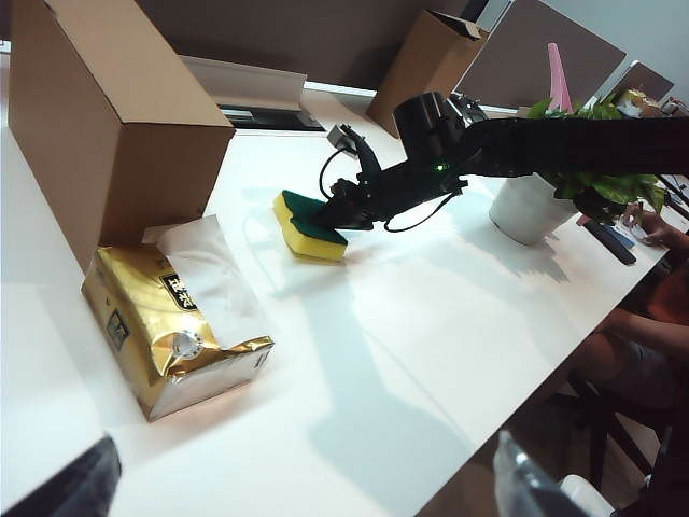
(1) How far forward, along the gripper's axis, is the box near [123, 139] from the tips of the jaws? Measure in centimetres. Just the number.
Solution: 27.8
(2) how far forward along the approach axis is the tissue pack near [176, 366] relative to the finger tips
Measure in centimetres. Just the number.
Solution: 20.9
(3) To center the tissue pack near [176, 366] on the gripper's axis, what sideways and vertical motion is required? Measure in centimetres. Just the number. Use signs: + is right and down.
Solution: (-12.2, 16.2)
